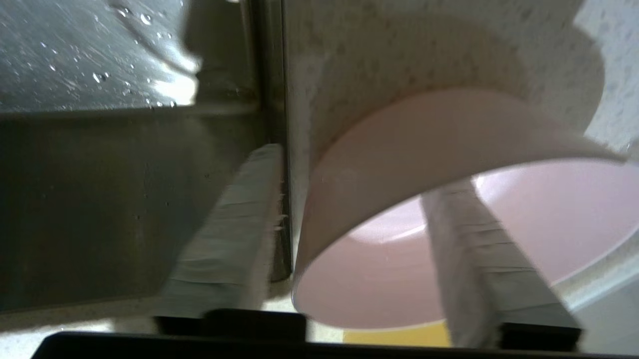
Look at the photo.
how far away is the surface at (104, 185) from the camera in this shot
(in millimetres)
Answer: I'd estimate 294 mm.
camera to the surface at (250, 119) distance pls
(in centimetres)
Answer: 34 cm or so.
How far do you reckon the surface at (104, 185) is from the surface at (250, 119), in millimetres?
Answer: My estimate is 151 mm.
